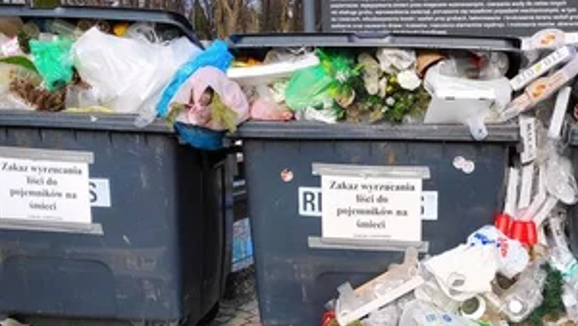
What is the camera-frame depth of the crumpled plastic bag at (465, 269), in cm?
334.8
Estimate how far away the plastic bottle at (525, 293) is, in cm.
342.4
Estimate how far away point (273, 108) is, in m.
3.62
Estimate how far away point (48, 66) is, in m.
3.73
